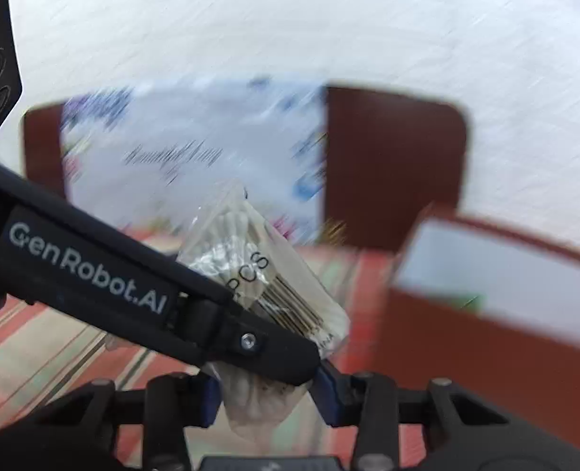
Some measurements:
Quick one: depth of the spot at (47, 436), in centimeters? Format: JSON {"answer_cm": 5.0}
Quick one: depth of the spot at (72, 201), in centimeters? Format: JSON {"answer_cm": 58.5}
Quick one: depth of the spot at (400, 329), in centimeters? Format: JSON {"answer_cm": 19.7}
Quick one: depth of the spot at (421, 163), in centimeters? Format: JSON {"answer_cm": 45.6}
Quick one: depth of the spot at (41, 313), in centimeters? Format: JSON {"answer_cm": 30.0}
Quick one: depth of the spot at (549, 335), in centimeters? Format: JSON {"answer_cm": 14.7}
